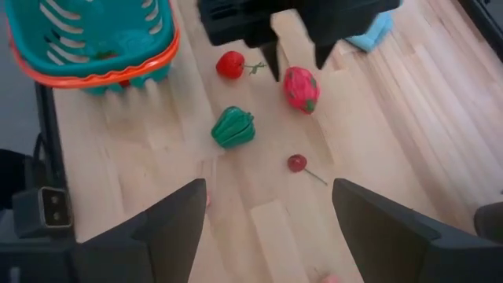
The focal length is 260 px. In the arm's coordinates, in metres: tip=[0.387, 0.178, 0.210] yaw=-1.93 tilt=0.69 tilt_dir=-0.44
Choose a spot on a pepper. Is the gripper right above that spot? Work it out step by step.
Pepper: pixel (233, 132)
Spot straight below the gripper: (245, 214)
Error right in the image ≈ -0.018 m
Error up in the image ≈ 0.096 m
Image right, in the arm's axes = (cos(yaw), sin(yaw)) = (cos(-1.93), sin(-1.93)) = (-0.352, -0.936)
Image up, in the arm's axes = (-sin(yaw), cos(yaw)) = (0.936, -0.352)
Move = error right × image right + error up × image up = -0.018 × (-0.352, -0.936) + 0.096 × (0.936, -0.352) = (0.096, -0.017) m
New position = tip + move = (0.387, 0.178) + (0.096, -0.017) = (0.483, 0.161) m
Distance to move = √(0.096² + (-0.017)²) = 0.097 m
Lined up (within 0.02 m)? 0.097 ≥ 0.02, so no
